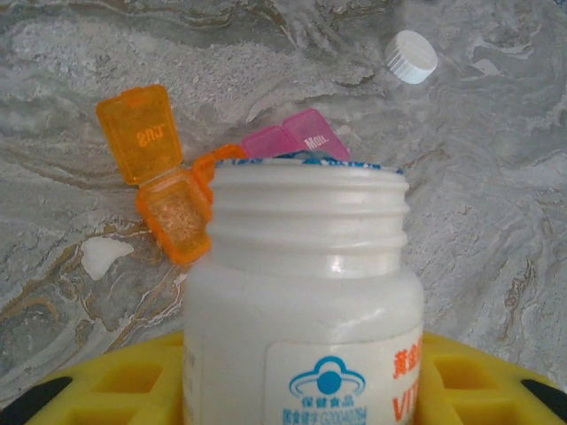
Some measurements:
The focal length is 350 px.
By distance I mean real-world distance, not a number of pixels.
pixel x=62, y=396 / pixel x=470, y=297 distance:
23.7 cm.
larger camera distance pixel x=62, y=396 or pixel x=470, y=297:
Pixel x=470, y=297.
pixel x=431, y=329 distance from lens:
21.1 cm.
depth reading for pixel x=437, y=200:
24.9 cm.
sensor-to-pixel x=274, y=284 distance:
5.2 cm.
